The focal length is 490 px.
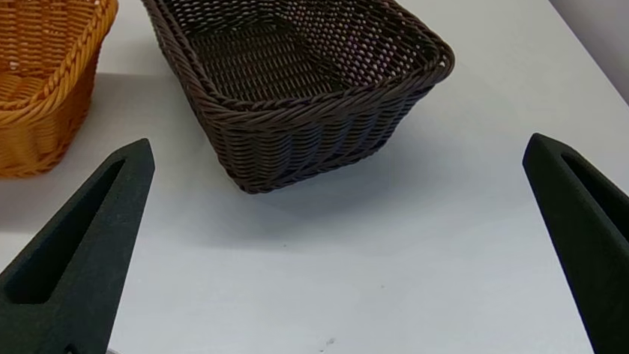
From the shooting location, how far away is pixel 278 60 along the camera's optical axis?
51.8 cm

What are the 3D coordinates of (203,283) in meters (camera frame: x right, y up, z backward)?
(-0.076, -0.073, -0.327)

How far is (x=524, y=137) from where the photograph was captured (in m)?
0.468

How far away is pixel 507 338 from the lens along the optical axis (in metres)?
0.311

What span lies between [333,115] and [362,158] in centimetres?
10.6

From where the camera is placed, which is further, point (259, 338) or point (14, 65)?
point (14, 65)

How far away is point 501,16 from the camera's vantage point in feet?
2.185

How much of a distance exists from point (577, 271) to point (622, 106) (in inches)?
19.76

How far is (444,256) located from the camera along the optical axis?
0.356 m

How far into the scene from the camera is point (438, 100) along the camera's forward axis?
505 mm

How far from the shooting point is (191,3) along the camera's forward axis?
0.517 meters

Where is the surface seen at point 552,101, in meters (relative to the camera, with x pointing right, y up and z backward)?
(0.249, 0.079, -0.517)

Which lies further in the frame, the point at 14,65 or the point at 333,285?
the point at 14,65

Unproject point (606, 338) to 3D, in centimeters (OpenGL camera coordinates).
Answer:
(5.5, -3.0, -9.3)

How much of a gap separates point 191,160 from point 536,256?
0.933 ft

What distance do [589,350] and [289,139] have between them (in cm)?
23.4

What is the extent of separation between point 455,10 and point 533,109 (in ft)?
0.766

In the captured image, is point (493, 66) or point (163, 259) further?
point (493, 66)

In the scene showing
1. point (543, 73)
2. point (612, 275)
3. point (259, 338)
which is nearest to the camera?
point (612, 275)

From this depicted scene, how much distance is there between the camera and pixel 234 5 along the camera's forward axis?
21.40 inches

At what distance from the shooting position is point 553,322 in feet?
1.055

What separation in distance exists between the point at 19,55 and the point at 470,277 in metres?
0.469

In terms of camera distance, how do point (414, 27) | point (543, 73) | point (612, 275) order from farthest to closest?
point (543, 73) > point (414, 27) > point (612, 275)
